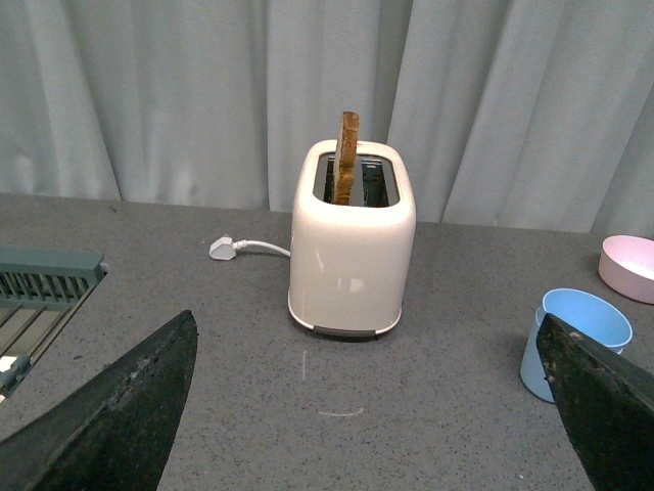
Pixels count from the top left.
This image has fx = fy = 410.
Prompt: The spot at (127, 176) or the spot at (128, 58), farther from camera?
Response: The spot at (127, 176)

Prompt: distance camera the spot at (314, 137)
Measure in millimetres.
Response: 656 mm

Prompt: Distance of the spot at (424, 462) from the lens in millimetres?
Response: 360 mm

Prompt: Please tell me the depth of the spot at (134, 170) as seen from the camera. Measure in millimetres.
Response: 718 mm

